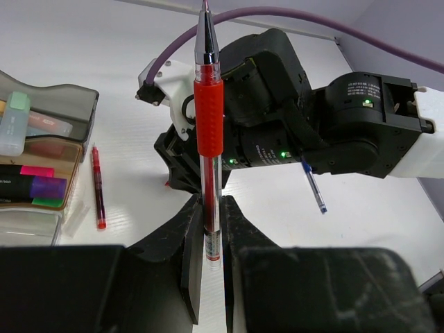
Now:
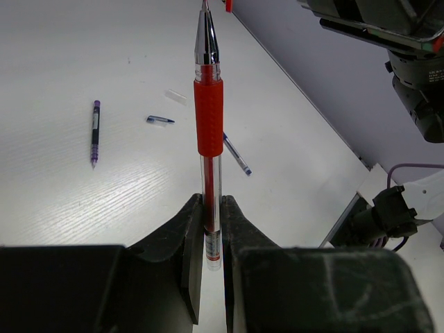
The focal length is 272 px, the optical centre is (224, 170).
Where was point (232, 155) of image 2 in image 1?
[312, 189]
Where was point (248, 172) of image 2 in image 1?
[324, 210]
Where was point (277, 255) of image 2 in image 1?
on the gripper
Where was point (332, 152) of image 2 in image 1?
[420, 218]
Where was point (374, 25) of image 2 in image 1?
moved
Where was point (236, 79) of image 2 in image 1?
hidden
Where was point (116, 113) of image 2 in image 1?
hidden
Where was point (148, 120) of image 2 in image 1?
hidden
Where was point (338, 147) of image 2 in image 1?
[428, 215]
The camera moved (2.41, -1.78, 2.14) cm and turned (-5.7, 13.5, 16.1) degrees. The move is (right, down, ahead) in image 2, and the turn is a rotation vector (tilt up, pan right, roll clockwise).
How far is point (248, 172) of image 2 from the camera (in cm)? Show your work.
Same point in image 1: (324, 210)
Lens distortion: small
Without the rotation = (324, 210) rotated by (5.7, -13.5, -16.1) degrees = (259, 163)
Parallax in x = 259 − 248 = 11 px
Pixels from centre = 259 − 224 = 35 px
Depth = (focal length × move right − pixels from centre × move ahead) ÷ parallax = (272 × 2.41 − 35 × 2.14) ÷ 11 = (655.52 − 74.9) ÷ 11 = 580.62 ÷ 11 = 52.8 cm
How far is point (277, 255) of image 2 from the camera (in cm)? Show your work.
Same point in image 1: it moves with the camera, so can't triangulate
Estimated depth ≈ 3.3 cm
